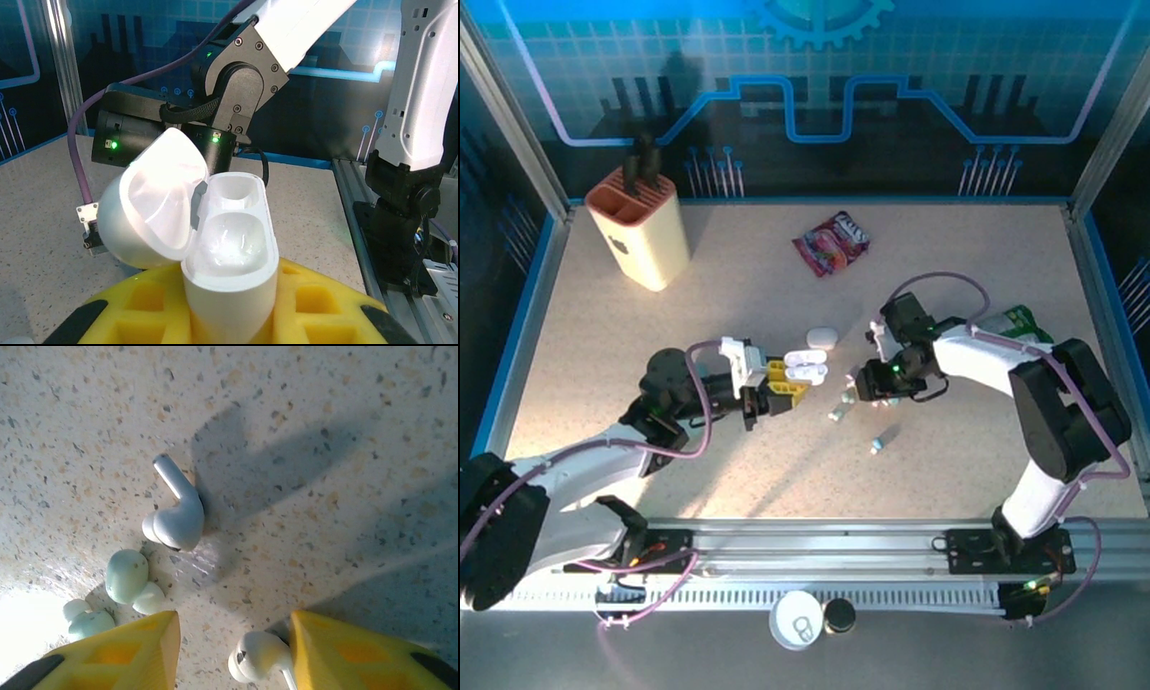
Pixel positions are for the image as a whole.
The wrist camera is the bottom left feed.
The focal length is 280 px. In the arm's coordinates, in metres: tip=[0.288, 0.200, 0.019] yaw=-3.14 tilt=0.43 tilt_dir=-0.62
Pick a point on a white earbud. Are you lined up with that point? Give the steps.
White earbud: pixel (258, 655)
Where the gripper would land: (243, 610)
Offset right in the picture ≈ 0.009 m
Offset up in the picture ≈ -0.008 m
Picture right, in the arm's axes = (cos(yaw), sin(yaw)) = (cos(-3.14), sin(-3.14)) = (-1.000, -0.002)
Picture up, in the arm's axes = (-sin(yaw), cos(yaw)) = (0.002, -1.000)
Move = offset right × picture right + offset up × picture up = 0.009 × (-1.000, -0.002) + (-0.008) × (0.002, -1.000) = (-0.009, 0.008) m
New position = tip + move = (0.288, 0.200) + (-0.009, 0.008) = (0.279, 0.208) m
Length of the move = √((-0.009)² + 0.008²) = 0.012 m
Lined up (within 0.02 m)? 0.012 < 0.02, so yes
